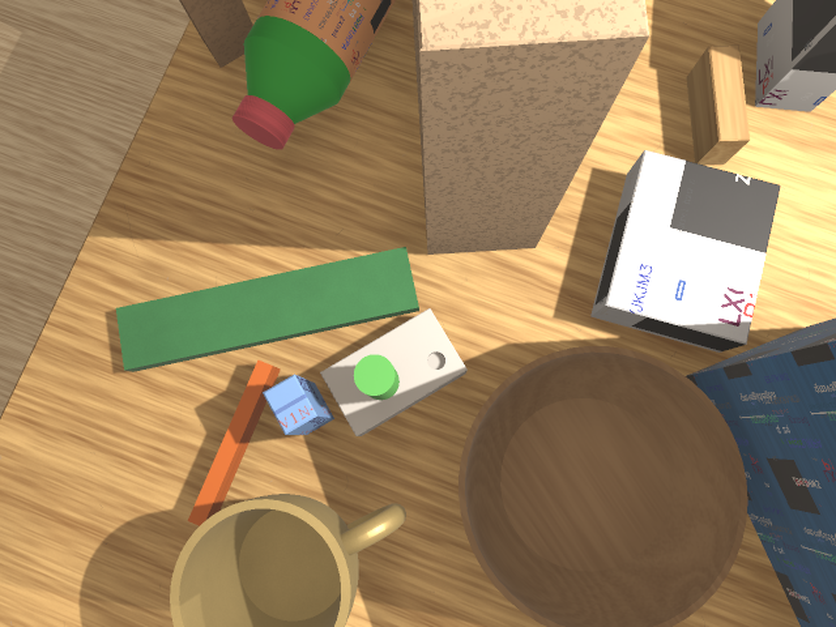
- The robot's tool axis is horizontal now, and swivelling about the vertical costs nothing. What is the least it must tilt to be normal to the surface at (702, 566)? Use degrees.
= 23
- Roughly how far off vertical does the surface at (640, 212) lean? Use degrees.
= 90
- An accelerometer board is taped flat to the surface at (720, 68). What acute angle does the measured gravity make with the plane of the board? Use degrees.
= 89
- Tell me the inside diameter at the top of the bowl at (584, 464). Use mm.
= 125
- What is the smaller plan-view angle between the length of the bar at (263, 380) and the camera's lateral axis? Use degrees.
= 68
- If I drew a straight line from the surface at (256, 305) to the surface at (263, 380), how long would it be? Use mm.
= 42
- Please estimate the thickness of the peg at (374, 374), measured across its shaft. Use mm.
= 18
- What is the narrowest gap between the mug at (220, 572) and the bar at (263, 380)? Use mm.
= 12
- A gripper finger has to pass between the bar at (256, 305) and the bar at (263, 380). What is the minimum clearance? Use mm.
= 11
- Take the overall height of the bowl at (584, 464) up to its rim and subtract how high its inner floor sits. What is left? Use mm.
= 36
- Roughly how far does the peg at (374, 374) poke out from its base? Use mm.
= 39
